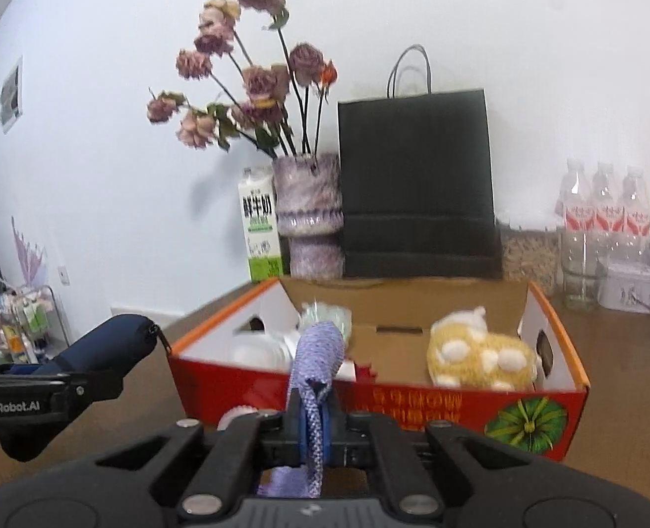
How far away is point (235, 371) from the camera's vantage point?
260 mm

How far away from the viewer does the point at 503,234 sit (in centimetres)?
52.5

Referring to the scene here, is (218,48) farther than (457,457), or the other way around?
(218,48)

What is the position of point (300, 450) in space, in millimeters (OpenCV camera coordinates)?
(-6, 47, 85)

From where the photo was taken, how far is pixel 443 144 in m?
0.528

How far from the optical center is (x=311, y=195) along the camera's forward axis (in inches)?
24.99

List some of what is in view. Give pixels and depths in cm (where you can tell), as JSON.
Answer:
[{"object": "white tin", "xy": [629, 289], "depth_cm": 42.2}, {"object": "pouch", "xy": [113, 343], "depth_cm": 20.3}, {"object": "red box", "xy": [376, 403]}, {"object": "lilac cloth", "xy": [317, 363]}, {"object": "yellow plush toy", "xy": [480, 358], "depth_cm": 28.6}]

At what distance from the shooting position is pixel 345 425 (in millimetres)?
95

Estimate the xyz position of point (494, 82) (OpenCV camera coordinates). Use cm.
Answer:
(30.2, -33.5, 55.6)

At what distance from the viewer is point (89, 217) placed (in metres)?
1.146

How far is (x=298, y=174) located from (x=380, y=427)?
1.900 ft

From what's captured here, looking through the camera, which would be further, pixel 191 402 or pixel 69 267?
pixel 69 267

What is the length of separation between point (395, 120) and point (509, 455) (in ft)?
1.847

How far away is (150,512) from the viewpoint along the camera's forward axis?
45 millimetres

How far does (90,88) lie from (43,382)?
1295 millimetres

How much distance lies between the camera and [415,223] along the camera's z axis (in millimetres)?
577

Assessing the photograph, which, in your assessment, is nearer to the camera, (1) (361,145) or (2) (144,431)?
(2) (144,431)

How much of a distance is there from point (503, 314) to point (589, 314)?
0.174m
